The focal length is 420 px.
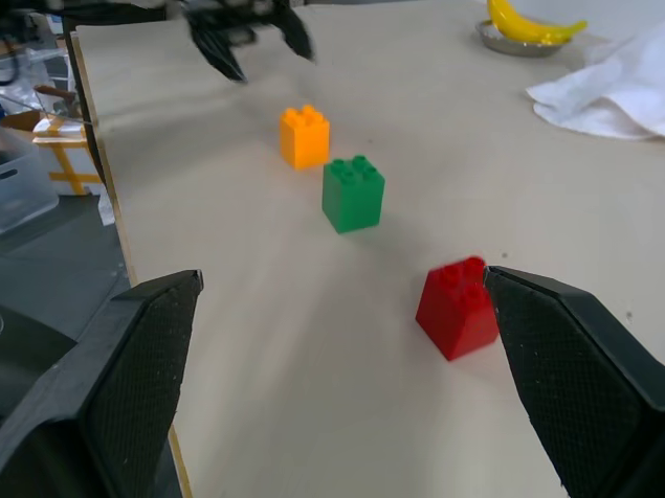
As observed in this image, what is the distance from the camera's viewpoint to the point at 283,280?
246 millimetres

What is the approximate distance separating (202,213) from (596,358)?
10.51 inches

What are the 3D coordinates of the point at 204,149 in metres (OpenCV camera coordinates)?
(-0.112, -0.088, 0.359)

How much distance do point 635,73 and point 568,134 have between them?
90 mm

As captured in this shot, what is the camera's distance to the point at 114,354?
0.062m

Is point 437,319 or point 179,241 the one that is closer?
point 437,319

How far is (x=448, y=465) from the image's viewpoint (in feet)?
0.557

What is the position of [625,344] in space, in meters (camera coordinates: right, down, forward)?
(0.046, 0.015, 0.065)

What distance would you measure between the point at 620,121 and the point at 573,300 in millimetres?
434

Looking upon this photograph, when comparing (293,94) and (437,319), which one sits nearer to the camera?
(437,319)

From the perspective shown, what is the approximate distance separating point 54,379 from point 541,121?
1.586 ft

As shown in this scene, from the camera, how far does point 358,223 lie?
0.282 m

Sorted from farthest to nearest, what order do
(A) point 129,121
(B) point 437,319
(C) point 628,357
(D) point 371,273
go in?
(A) point 129,121
(D) point 371,273
(B) point 437,319
(C) point 628,357

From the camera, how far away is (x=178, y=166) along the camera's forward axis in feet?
1.107

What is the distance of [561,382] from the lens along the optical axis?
0.073 m

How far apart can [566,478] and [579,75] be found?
52.3 centimetres

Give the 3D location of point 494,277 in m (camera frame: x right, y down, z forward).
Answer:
(0.039, 0.007, 0.100)

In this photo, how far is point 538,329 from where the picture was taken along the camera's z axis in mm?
80

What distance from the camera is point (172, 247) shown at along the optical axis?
10.42 inches

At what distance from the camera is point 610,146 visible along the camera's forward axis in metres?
0.399

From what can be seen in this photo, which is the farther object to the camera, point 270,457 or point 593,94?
point 593,94

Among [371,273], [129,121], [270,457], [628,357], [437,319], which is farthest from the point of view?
[129,121]

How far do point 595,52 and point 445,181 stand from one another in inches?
14.36
